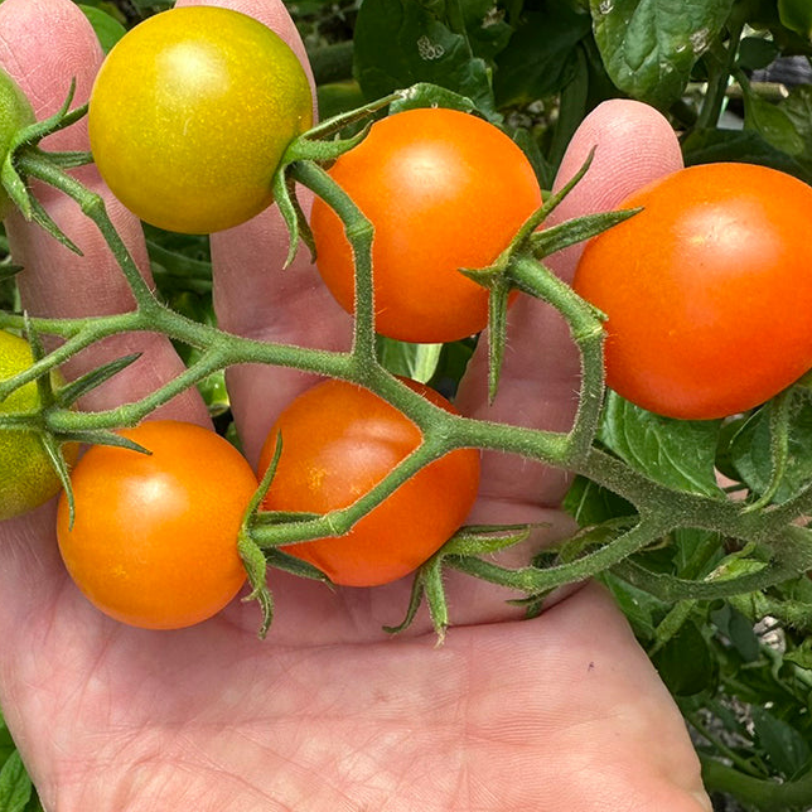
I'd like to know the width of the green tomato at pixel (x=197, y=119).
~31 mm
